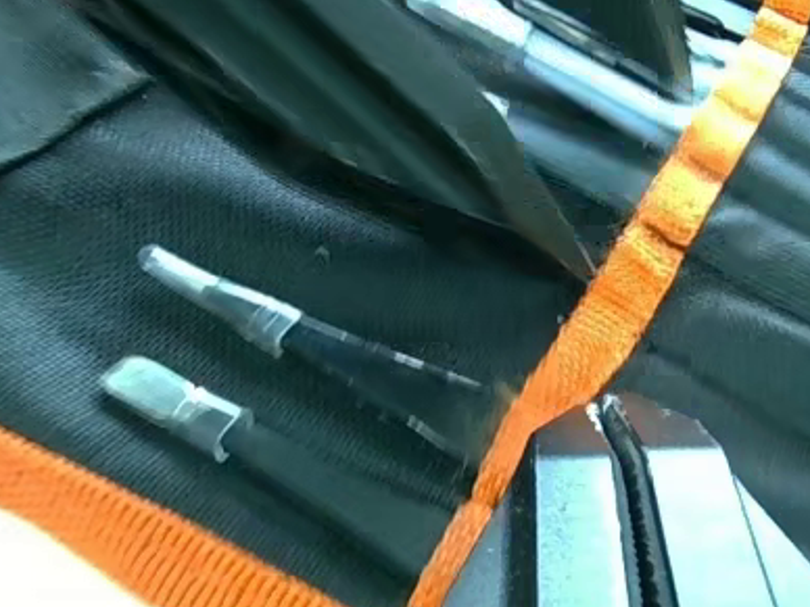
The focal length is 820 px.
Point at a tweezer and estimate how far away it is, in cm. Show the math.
Position in the image: (443, 405)
Edge pixels: (160, 246), (488, 433)
Span in the image = √((488 - 160)² + (433 - 246)²) = 378 px
Real span ≈ 5.2 cm
Distance from the camera = focal length × real span / span in the image = 820 × 5.2 / 378 = 11.3 cm
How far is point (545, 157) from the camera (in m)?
0.13
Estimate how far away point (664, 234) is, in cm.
12.1
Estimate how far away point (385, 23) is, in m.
0.10
